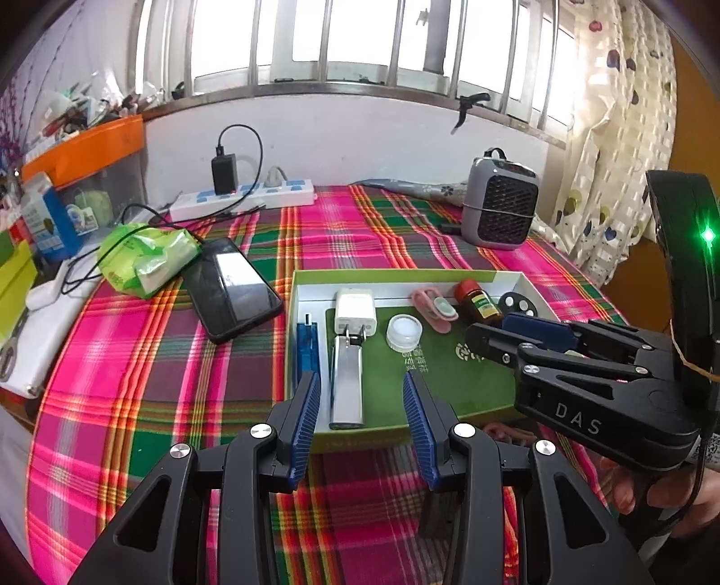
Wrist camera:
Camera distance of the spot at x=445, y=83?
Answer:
18.4 inches
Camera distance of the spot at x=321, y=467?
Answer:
5.8 inches
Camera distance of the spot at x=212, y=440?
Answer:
5.9 inches
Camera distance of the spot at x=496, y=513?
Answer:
1.7 inches
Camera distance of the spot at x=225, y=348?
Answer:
8.2 inches
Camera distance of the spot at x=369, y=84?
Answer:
17.1 inches
